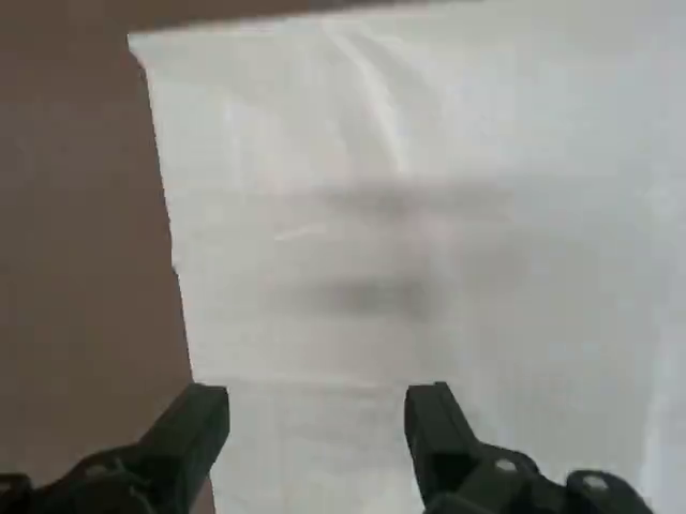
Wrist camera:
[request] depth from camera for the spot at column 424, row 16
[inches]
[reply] 12.8 in
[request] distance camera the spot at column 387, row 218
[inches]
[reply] 14.6 in
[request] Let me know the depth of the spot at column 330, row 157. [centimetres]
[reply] 36.6 cm
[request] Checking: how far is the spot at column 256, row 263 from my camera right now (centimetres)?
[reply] 40.3 cm
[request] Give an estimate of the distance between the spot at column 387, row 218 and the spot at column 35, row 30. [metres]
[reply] 0.364 m
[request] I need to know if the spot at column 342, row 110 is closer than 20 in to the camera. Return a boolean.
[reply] True
